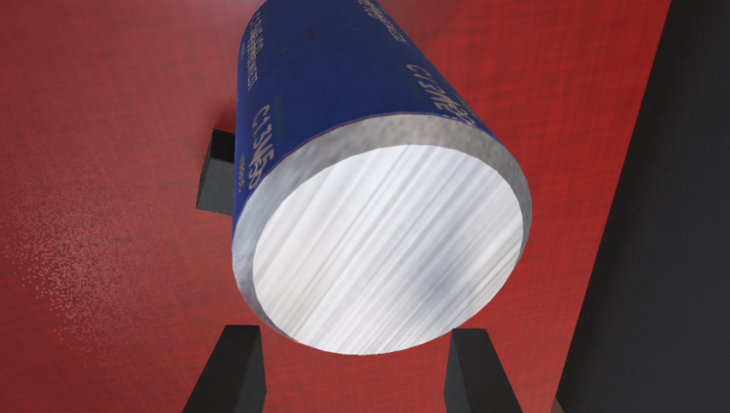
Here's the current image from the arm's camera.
Along the camera's viewing axis, the can seen at (363,184) is 8.9 cm out.
Along the camera's viewing axis, the cube seen at (218,175) is 19.1 cm out.
Along the camera's viewing axis, pixel (561,385) is 117.6 cm out.
Along the camera's viewing axis, pixel (614,154) is 25.9 cm out.
Along the camera's viewing axis, pixel (139,3) is 17.3 cm out.
Along the camera's viewing axis, pixel (306,315) is 10.6 cm out.
